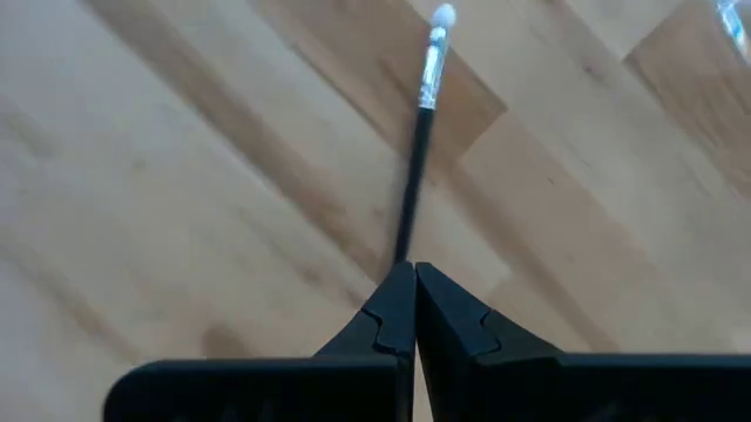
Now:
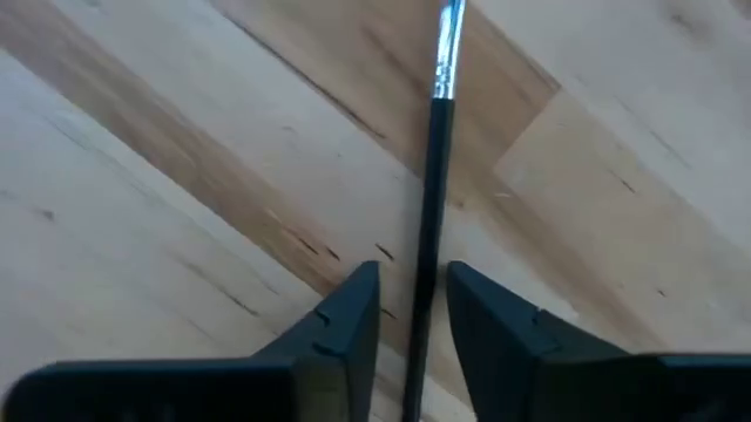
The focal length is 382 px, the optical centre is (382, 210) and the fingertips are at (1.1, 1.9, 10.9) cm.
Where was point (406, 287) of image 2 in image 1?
[391, 235]
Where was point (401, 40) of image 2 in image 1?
[402, 68]
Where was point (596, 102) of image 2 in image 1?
[531, 121]
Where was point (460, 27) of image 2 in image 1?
[441, 64]
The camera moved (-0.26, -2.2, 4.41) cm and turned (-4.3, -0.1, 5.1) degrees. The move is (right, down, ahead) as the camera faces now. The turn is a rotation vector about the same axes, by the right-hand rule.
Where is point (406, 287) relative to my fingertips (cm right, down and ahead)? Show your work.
Match in image 1: (391, 235)
Lens distortion: small
With the camera's turn undone = (391, 235) rotated by (4.3, 0.1, -5.1) degrees = (393, 205)
Parallax in y = 205 - 287 = -82 px
Pixels from centre = 205 - 210 = -5 px
Depth = (focal length · move down - pixels from centre · move ahead) / parallax = (382 · (-2.2) - (-5) · 4.41) / (-82) = (-840.4 - (-22.05)) / (-82) = -818.35 / (-82) = 10.0 cm
Right of the camera = (x - centre x) · depth / focal length = (406 - 382) · 10.0 / 382 = 0.6 cm
Down from the camera = (y - centre y) · depth / focal length = (287 - 210) · 10.0 / 382 = 2.0 cm
Offset = (right, down, depth) - fingertips = (0.6, 2.0, 10.0) - (1.1, 1.9, 10.9) = (-0.5, 0.1, -0.9) cm
Between the fingers? yes
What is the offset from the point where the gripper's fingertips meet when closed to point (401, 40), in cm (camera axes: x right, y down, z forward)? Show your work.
Match in image 1: (402, 68)
Lens distortion: small, but there's too little parallax to triangulate reliably
Estimated depth ≈ 9.8 cm
Right of the camera = (x - centre x) · depth / focal length = (401 - 382) · 9.8 / 382 = 0.5 cm
Down from the camera = (y - centre y) · depth / focal length = (40 - 210) · 9.8 / 382 = -4.4 cm
Offset = (right, down, depth) - fingertips = (0.5, -4.4, 9.8) - (1.1, 1.9, 10.9) = (-0.6, -6.3, -1.1) cm
Between the fingers? no
